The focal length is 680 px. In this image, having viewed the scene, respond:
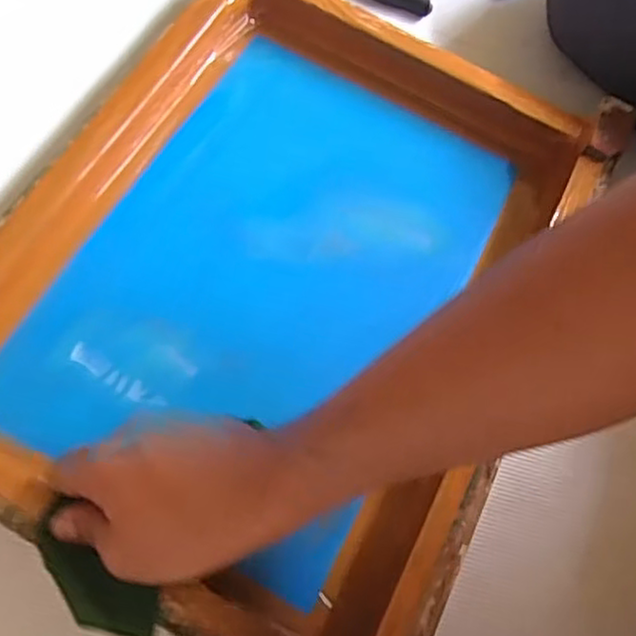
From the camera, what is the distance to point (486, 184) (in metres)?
0.52

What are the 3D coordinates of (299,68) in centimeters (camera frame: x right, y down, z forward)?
(-1.5, -20.2, 53.6)

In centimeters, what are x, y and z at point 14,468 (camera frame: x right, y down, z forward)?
(-17.3, 8.5, 39.9)

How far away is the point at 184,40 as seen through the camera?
0.50 m

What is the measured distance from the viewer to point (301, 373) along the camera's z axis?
0.46 meters

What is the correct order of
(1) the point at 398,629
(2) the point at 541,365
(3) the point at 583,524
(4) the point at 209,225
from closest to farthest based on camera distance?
(2) the point at 541,365, (1) the point at 398,629, (3) the point at 583,524, (4) the point at 209,225

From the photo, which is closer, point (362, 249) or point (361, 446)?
point (361, 446)

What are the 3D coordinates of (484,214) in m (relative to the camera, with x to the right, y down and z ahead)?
(0.125, -0.079, 0.510)

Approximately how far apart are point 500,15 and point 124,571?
53.1cm

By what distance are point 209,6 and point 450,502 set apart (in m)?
0.39

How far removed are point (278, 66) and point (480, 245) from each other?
0.698 feet

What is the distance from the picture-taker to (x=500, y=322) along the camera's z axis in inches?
11.68

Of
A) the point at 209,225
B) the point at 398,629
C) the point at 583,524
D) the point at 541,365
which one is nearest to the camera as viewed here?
the point at 541,365

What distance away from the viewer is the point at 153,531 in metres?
0.34

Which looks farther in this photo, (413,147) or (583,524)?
(413,147)

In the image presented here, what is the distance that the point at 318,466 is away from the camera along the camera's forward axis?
31.7 centimetres

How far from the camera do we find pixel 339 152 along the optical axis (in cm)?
51.5

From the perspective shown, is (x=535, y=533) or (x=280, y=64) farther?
(x=280, y=64)

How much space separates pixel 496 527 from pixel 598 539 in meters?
0.06

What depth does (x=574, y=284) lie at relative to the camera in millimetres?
285

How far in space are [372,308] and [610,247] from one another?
221 millimetres

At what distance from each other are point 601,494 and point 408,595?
5.66 inches

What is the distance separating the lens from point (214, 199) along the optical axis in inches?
19.64
